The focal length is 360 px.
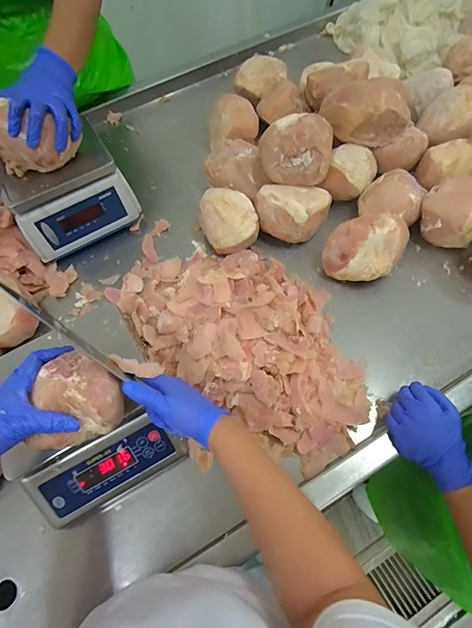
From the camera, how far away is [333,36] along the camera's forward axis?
1030mm

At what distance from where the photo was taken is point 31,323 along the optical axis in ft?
2.113

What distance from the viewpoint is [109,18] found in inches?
44.58

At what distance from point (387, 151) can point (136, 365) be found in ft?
2.175

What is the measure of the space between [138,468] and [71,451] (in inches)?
3.82

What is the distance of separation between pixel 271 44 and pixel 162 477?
44.02 inches

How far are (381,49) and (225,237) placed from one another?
0.733 meters

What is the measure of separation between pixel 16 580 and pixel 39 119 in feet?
2.256

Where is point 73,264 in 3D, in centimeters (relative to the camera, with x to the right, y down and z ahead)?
(-34.2, -10.3, 75.6)

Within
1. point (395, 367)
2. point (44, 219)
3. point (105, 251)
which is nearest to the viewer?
point (395, 367)

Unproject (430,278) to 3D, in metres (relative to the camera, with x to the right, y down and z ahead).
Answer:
(0.369, -0.068, 0.685)

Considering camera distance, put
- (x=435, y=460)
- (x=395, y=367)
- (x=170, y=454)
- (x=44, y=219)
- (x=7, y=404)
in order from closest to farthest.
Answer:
(x=7, y=404) < (x=435, y=460) < (x=170, y=454) < (x=395, y=367) < (x=44, y=219)

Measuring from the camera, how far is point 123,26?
1.190 m

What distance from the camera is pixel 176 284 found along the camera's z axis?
703mm

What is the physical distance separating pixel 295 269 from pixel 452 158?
1.238 feet

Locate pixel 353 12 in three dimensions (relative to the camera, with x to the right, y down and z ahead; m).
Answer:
(0.327, -0.842, 1.005)

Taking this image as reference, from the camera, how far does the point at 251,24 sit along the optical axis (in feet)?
4.816

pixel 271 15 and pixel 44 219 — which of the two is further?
pixel 271 15

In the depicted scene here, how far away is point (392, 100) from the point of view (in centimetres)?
68.0

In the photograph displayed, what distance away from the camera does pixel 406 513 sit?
0.806 m

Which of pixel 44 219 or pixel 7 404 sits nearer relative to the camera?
pixel 7 404

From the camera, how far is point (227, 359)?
55.7 cm

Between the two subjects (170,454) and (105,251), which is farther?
(105,251)
